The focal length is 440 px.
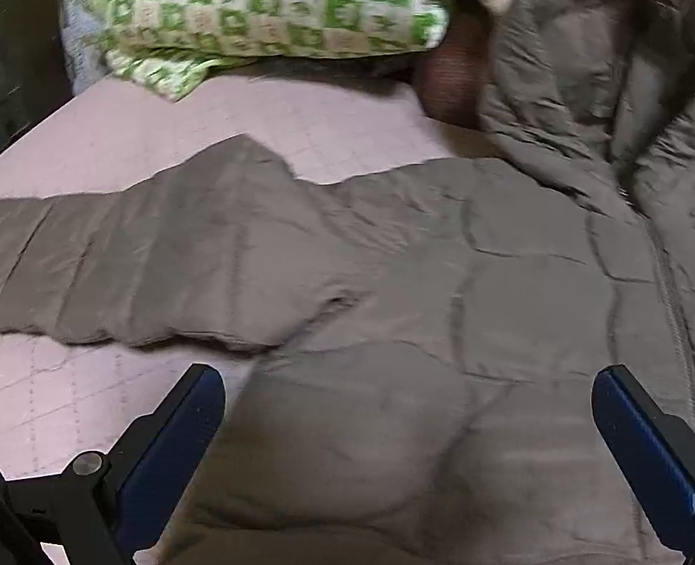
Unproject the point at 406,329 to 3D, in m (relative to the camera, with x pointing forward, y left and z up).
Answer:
(0.227, -0.030, -0.025)

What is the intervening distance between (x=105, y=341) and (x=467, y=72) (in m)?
0.470

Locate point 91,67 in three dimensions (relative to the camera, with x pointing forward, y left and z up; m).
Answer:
(0.729, 0.555, 0.423)

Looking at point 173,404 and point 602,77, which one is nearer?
point 173,404

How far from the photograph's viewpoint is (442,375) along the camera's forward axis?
8.23 inches

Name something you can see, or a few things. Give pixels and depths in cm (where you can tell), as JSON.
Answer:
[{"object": "jacket", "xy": [483, 408], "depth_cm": 19.5}, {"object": "pink quilted bed", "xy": [18, 408]}, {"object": "hood", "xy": [615, 62], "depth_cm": 34.7}]

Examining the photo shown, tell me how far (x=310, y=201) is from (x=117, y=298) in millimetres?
136

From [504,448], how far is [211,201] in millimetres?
212

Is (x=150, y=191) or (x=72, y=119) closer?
(x=150, y=191)

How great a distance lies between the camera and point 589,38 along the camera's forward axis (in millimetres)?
333

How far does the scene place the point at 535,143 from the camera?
35.8 centimetres

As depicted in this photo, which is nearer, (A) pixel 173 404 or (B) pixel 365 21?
(A) pixel 173 404

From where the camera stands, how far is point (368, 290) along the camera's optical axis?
23.9 centimetres

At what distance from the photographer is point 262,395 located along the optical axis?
20.2cm

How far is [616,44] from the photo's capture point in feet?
1.103

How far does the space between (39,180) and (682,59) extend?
704 mm

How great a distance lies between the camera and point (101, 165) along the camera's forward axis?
1.356ft

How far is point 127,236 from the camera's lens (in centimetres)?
28.1
